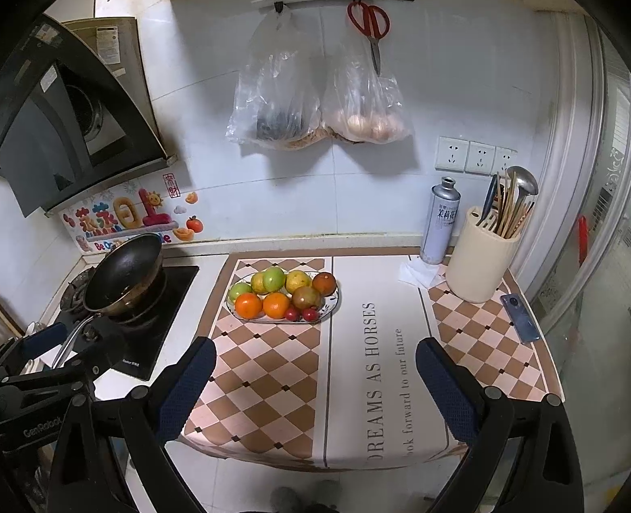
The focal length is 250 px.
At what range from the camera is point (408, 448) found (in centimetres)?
32.3

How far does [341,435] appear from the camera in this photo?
36.1 centimetres

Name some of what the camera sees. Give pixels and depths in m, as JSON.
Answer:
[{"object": "phone", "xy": [521, 317], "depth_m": 0.476}, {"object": "spray can", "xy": [439, 219], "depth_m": 0.579}, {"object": "cream utensil holder", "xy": [480, 260], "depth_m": 0.477}, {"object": "black wok", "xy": [125, 272], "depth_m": 0.648}, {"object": "oval patterned plate", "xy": [331, 305], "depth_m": 0.576}]

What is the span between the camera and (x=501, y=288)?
1.862 feet

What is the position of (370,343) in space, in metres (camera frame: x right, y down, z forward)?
(0.120, 0.187, 0.505)

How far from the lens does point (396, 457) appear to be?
32.2 cm

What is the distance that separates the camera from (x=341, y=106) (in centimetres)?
43.7

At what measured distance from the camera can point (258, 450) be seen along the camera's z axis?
0.344m

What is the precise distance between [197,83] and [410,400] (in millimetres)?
843

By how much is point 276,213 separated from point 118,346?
61.8 cm

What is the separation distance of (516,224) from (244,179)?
0.683 meters

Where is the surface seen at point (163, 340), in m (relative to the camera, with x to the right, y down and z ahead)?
(-0.400, 0.215, 0.539)

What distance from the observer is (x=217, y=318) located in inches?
23.25

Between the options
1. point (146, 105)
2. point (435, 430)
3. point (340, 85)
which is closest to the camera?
point (435, 430)

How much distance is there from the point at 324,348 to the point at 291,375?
94mm

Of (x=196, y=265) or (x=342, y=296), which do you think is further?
(x=196, y=265)

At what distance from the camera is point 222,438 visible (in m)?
0.358
